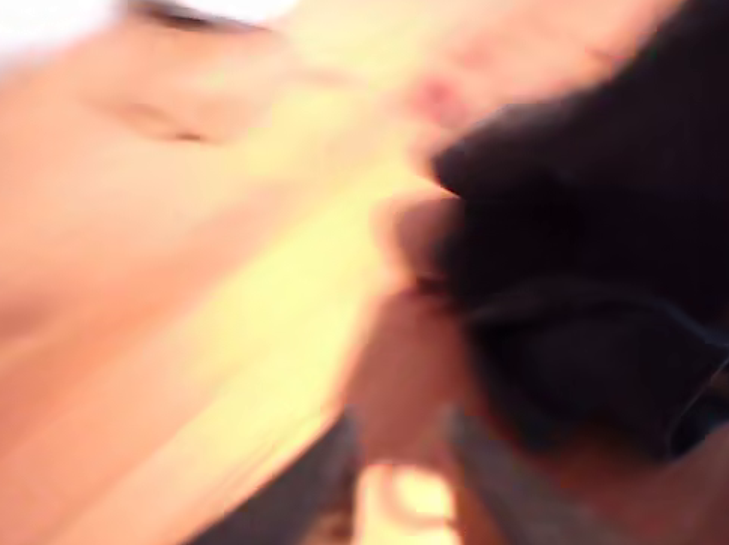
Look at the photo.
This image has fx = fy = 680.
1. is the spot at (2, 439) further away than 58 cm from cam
no
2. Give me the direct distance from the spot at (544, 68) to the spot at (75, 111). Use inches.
12.7
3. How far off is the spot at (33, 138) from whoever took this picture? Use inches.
17.8
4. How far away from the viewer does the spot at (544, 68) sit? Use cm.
47.8
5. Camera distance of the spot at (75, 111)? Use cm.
46.6
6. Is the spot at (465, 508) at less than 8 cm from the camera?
no
